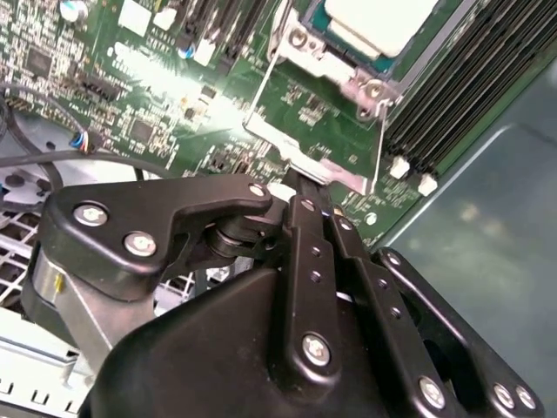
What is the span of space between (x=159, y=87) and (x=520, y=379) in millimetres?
189

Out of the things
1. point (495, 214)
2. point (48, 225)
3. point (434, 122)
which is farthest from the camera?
point (434, 122)

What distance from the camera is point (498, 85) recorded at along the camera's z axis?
0.17 meters

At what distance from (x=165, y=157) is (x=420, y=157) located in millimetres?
146

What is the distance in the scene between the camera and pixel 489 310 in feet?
0.61

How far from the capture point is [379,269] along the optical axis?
102 mm

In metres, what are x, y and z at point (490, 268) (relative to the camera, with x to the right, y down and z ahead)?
(0.105, 0.030, 0.168)

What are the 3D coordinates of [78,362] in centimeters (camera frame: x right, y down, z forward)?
(-10.2, 8.0, 17.6)

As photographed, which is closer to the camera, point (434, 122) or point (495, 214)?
point (495, 214)

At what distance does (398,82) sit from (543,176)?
0.08 m

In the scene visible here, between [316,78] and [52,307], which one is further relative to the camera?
[316,78]

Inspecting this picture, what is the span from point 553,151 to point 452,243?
0.195ft

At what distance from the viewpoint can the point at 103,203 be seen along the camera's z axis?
0.244 ft

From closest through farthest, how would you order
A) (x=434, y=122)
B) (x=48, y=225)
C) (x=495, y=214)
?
(x=48, y=225) < (x=495, y=214) < (x=434, y=122)

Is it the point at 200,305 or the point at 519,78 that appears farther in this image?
the point at 519,78

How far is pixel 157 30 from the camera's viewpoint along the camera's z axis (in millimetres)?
167

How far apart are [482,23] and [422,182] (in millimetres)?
80

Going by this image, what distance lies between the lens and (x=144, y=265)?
6.6 cm

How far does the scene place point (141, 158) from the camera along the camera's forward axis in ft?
0.67

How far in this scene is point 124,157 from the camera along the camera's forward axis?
19.6cm

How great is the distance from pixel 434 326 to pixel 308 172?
79 millimetres

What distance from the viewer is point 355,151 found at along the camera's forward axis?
0.20 m

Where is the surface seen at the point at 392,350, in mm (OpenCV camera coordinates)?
(24, 30, 72)
